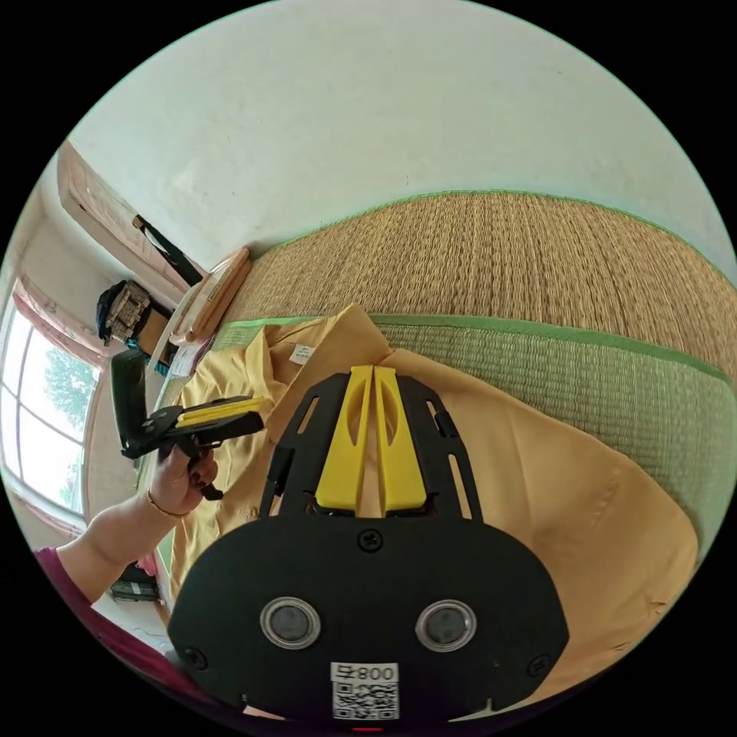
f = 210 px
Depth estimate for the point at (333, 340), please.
0.199 metres
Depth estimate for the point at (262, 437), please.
0.263 metres
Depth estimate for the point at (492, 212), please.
0.240 metres
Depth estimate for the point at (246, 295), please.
0.506 metres
